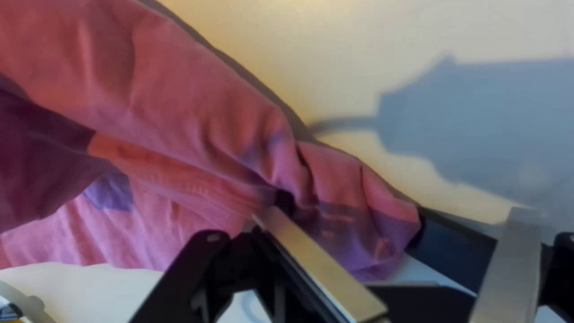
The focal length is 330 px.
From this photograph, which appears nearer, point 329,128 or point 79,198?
point 329,128

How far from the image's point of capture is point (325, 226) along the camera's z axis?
13.9cm

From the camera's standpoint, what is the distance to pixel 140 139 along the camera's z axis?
140 millimetres

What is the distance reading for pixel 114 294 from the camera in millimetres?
249

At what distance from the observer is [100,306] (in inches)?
10.36

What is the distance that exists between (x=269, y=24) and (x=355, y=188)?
0.244 ft

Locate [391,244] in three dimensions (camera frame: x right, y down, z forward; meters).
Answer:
(0.044, 0.034, 0.140)

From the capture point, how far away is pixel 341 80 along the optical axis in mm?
128

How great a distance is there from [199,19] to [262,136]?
0.058 metres

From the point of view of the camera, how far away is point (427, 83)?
11.7cm

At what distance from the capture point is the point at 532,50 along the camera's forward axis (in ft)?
0.340

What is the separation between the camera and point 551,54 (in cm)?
10.3

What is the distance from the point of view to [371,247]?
141mm

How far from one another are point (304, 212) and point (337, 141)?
0.108ft

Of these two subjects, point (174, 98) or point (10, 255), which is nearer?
point (174, 98)

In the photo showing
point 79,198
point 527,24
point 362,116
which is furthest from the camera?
point 79,198

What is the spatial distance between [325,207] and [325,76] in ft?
0.172

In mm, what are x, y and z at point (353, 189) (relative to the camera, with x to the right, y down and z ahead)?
(27, 11, 135)

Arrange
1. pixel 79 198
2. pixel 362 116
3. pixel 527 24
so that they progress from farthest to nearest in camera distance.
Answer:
pixel 79 198 → pixel 362 116 → pixel 527 24

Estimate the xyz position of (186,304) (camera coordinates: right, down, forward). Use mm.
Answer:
(-25, 35, 82)

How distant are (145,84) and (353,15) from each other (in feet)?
0.279
